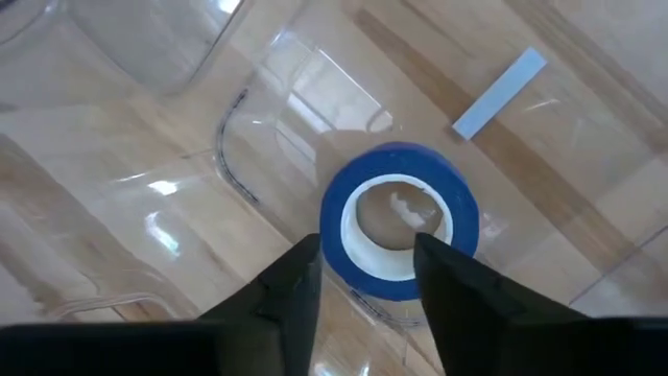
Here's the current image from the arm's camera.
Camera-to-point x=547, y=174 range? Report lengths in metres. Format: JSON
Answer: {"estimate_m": 0.139}
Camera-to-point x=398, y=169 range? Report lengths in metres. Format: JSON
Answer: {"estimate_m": 0.124}
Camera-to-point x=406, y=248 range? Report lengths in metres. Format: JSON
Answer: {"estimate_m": 0.152}
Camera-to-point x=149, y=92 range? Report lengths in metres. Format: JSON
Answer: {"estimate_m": 0.173}
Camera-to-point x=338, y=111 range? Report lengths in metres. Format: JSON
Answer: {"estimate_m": 0.153}
